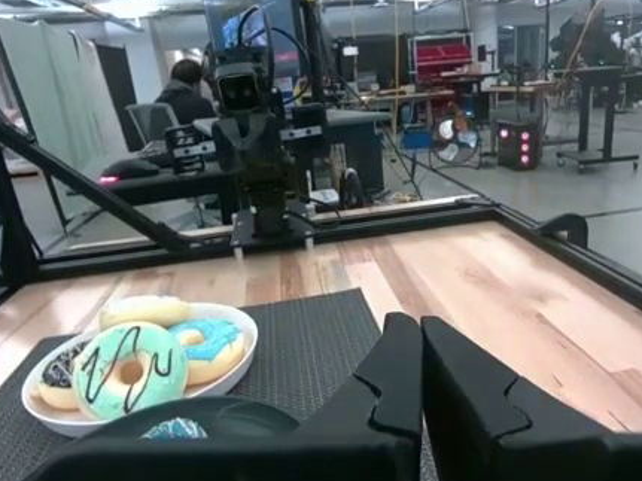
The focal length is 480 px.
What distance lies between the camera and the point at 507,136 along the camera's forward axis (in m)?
3.946

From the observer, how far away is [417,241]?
2.389 ft

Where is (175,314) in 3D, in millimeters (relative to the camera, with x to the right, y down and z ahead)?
(-136, 71, 474)

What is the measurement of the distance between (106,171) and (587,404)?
42.88 inches

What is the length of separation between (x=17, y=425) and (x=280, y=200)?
0.442 meters

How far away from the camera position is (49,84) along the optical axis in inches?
143.65

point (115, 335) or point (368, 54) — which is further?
point (368, 54)

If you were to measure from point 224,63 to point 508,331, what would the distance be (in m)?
0.449

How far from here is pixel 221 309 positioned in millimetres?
518

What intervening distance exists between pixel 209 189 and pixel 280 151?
609 mm

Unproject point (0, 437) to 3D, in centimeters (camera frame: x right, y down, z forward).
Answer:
(-24.9, 15.4, 40.3)

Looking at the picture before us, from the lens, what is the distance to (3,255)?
0.719m

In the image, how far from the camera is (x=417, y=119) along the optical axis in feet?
12.807

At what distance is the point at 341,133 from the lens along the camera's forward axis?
4.337 ft

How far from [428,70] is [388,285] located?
363.0cm

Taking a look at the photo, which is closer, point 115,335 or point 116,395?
point 116,395

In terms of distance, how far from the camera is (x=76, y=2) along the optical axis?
357.4cm

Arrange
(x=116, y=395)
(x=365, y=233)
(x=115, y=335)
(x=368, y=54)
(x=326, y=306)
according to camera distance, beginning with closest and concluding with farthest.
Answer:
(x=116, y=395) → (x=115, y=335) → (x=326, y=306) → (x=365, y=233) → (x=368, y=54)

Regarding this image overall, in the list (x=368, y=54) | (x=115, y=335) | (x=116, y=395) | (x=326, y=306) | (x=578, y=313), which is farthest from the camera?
(x=368, y=54)

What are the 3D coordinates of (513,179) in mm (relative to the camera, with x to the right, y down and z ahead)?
(1599, -508, 3889)

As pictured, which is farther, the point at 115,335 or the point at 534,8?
the point at 534,8

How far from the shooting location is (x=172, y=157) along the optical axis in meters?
0.595
